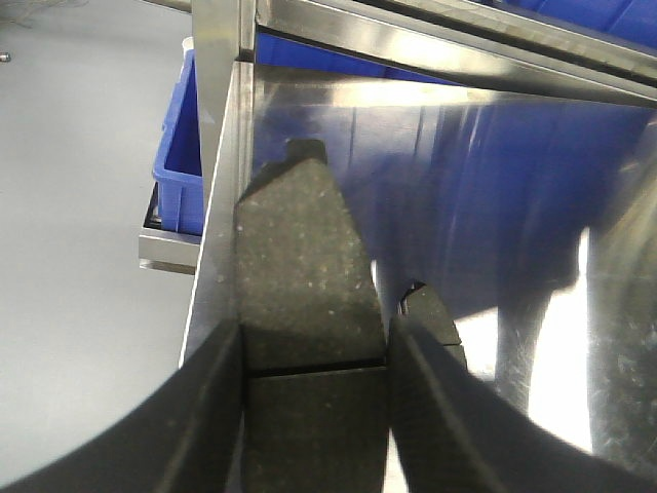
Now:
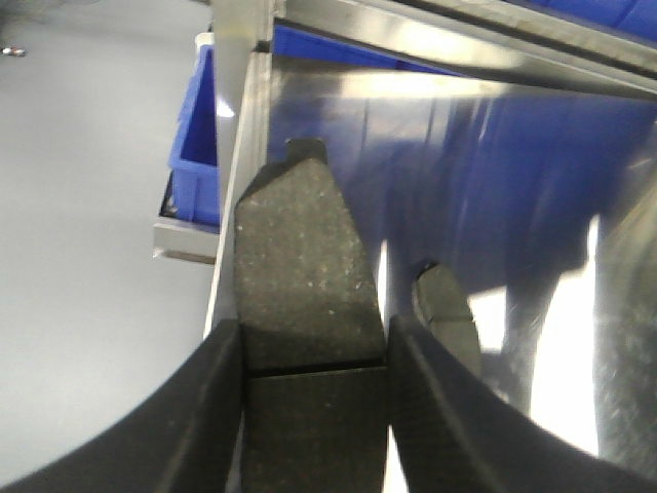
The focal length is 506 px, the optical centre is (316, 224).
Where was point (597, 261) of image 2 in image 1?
[589, 277]
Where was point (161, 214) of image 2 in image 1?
[146, 224]
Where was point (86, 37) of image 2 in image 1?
[72, 40]
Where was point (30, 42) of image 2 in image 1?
[15, 47]
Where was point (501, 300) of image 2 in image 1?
[492, 323]
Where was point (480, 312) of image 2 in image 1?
[468, 337]
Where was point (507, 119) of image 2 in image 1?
[496, 129]
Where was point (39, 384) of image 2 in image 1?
[25, 398]
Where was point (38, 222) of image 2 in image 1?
[23, 231]
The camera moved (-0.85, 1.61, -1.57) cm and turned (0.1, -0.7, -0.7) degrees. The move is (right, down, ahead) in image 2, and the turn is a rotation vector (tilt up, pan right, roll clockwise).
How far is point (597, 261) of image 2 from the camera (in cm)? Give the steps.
Match in image 1: (589, 277)
Lens distortion: small
With the camera's turn undone = (589, 277) rotated by (-0.1, 0.7, 0.7) degrees = (596, 282)
Shift in y = 282 - 261 = 21 px
Pixels from centre = 282 - 224 = 58 px
Depth = (focal length · move down - pixels from centre · move ahead) / shift = (506 · 1.61 - 58 · (-1.57)) / 21 = (814.66 - (-91.06)) / 21 = 905.72 / 21 = 43.1 cm
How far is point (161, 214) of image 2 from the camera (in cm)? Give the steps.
Match in image 1: (146, 224)
Lens distortion: small
With the camera's turn undone = (146, 224) rotated by (-0.1, 0.7, 0.7) degrees = (153, 223)
Shift in y = 223 - 214 = 9 px, too small to triangulate
Estimated depth ≈ 94.4 cm
